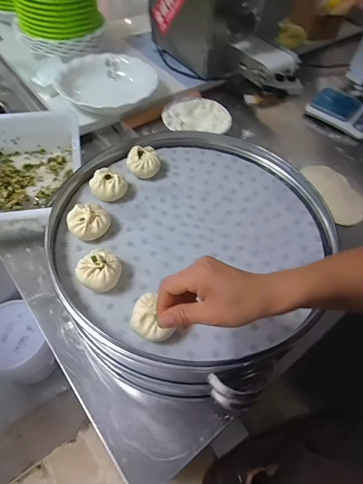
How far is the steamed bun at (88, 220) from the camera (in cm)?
56.3
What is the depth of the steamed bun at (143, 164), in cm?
66.0
